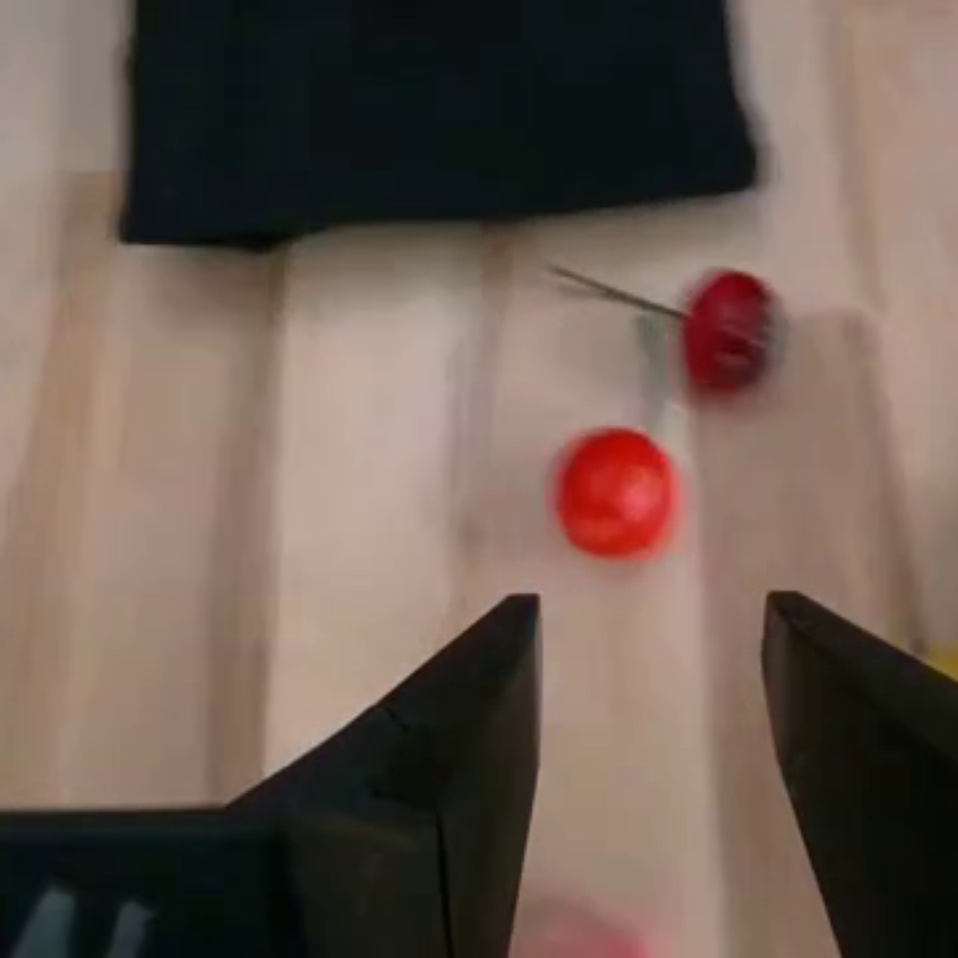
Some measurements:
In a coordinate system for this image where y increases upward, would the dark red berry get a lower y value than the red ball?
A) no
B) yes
A

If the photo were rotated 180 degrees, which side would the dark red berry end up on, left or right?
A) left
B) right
A

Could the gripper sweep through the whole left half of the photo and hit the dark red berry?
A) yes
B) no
B

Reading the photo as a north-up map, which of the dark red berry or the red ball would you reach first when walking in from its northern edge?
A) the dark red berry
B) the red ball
A

